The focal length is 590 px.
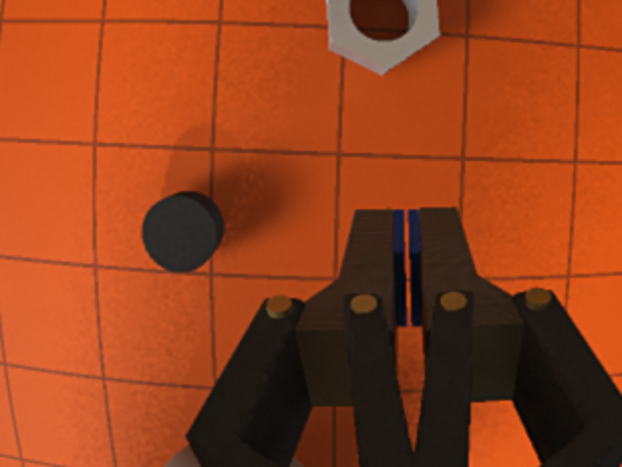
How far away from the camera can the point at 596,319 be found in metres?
0.234

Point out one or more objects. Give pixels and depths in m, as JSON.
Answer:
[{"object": "cap", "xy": [182, 230], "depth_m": 0.208}]

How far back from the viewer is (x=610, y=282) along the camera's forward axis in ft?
0.758

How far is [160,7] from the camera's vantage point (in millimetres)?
214

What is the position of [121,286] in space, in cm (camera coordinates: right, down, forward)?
(-7.6, 2.3, 23.2)

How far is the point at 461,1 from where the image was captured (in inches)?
8.35

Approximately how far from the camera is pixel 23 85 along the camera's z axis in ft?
0.719

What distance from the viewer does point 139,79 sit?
21.9 centimetres

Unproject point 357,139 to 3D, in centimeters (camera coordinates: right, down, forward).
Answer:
(1.7, -3.5, 22.2)

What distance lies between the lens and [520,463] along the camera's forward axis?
245 mm

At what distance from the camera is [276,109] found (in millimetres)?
220
